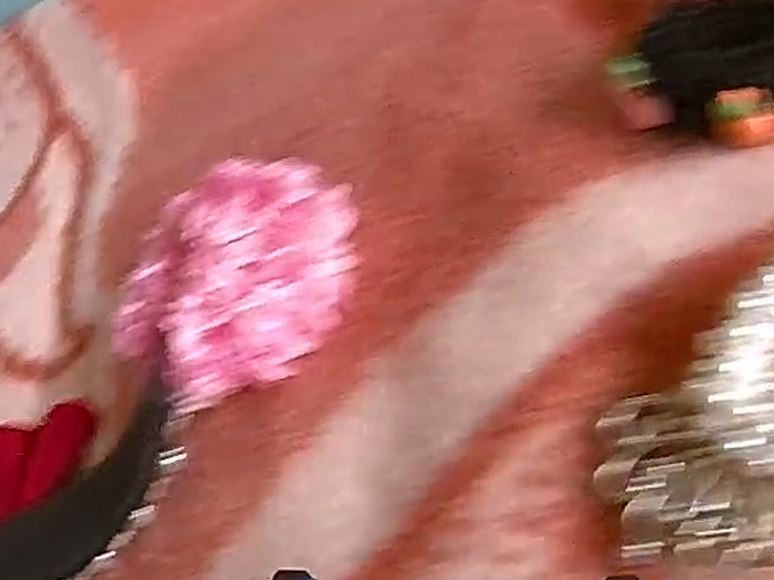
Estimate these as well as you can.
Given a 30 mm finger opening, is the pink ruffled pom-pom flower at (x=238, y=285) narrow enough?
No

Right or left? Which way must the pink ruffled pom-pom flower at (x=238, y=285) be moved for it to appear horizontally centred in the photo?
Right

